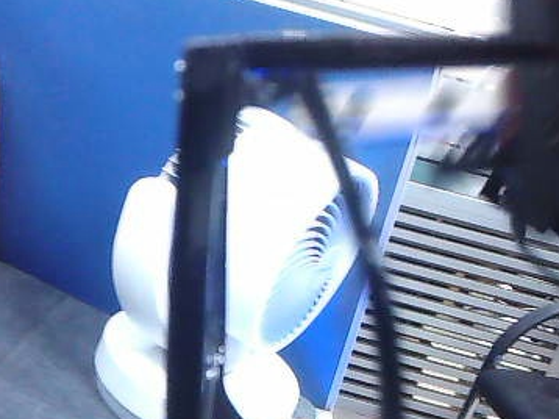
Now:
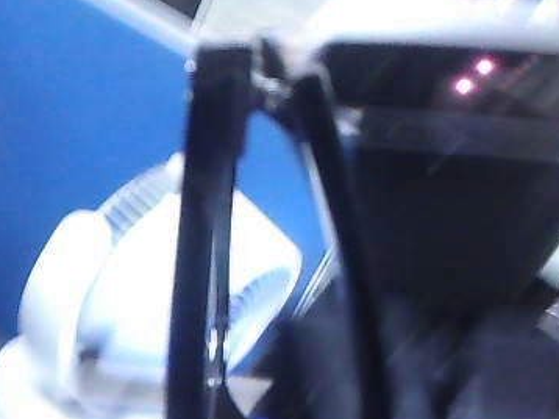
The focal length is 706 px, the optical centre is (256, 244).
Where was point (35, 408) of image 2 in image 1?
[149, 373]
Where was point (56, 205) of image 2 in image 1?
[127, 173]
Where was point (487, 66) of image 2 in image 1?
moved
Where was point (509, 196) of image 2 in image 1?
moved
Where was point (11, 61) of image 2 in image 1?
[52, 45]
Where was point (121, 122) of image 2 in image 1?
[169, 80]
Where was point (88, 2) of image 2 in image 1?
out of view
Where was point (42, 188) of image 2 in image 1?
[110, 162]
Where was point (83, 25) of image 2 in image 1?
out of view
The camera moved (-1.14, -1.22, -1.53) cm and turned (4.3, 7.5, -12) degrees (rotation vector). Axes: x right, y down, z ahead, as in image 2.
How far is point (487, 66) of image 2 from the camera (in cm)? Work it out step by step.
In image 1: it moved, so can't triangulate
Estimated depth ≈ 15.1 cm
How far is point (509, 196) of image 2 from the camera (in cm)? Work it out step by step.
In image 1: it moved, so can't triangulate
Estimated depth ≈ 16.5 cm
